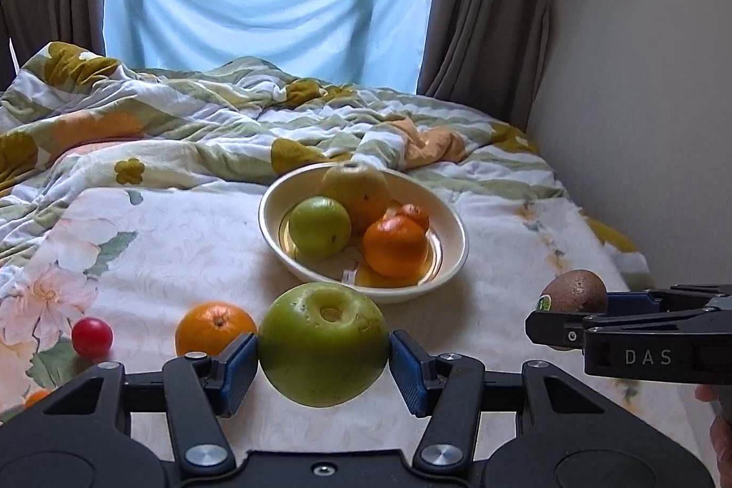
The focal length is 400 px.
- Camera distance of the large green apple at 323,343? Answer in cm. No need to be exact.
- 12 cm
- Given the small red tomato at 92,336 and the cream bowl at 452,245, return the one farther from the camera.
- the cream bowl
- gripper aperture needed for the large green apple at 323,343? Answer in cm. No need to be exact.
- 4 cm
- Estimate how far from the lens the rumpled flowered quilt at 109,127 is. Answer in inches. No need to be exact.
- 31 in
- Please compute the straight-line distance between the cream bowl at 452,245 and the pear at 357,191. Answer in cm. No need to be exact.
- 10 cm
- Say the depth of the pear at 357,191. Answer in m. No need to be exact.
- 0.35 m
